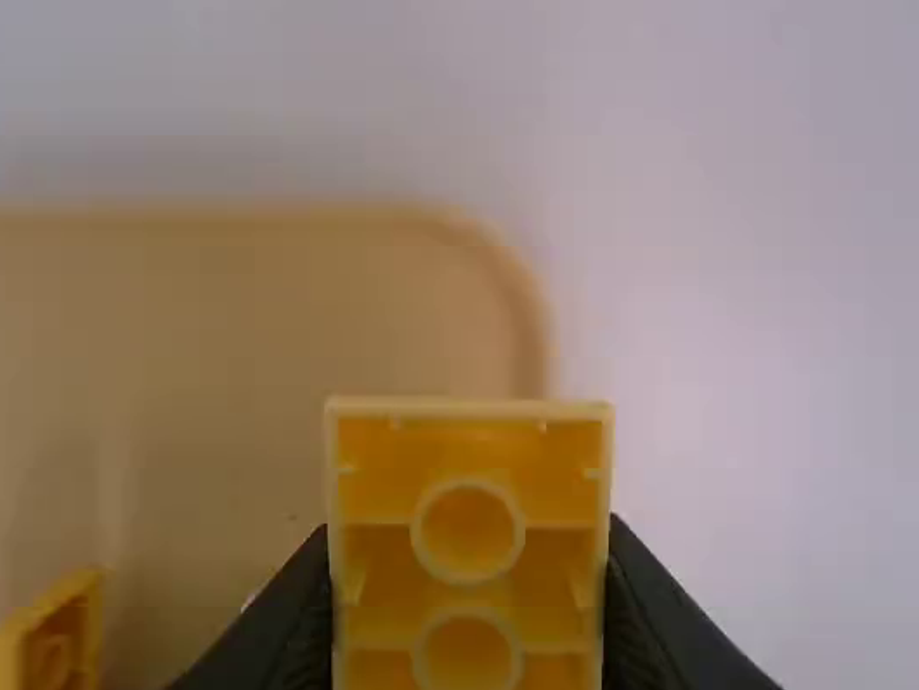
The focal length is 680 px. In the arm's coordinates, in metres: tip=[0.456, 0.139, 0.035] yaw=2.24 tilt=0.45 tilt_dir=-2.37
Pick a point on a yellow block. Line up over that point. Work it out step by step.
Yellow block: pixel (467, 543)
Going straight down, the gripper lands at: (467, 553)
Offset right in the image ≈ 0.001 m
Offset up in the image ≈ 0.006 m
Image right, in the arm's axes = (cos(yaw), sin(yaw)) = (cos(2.24), sin(2.24)) = (-0.620, 0.784)
Image up, in the arm's axes = (-sin(yaw), cos(yaw)) = (-0.784, -0.620)
Move = offset right × image right + offset up × image up = 0.001 × (-0.620, 0.784) + 0.006 × (-0.784, -0.620) = (-0.005, -0.003) m
New position = tip + move = (0.456, 0.139) + (-0.005, -0.003) = (0.451, 0.136) m
Length of the move = √((-0.005)² + (-0.003)²) = 0.006 m
Lined up already (within 0.02 m)? 0.006 < 0.02, so yes
